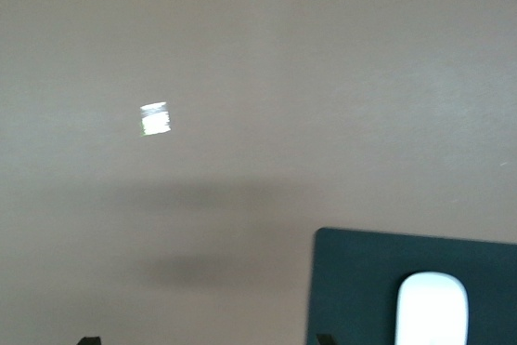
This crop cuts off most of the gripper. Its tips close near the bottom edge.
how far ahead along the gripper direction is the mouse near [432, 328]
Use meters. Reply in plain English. The forward offset of the mouse near [432, 328] from the gripper's fingertips along the gripper's pointing direction is 0.169 meters.
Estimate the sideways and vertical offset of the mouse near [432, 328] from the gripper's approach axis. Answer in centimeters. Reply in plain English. The in-plane displacement from the gripper axis to the mouse near [432, 328] amounts to 20.0 centimeters to the right and 6.9 centimeters down.
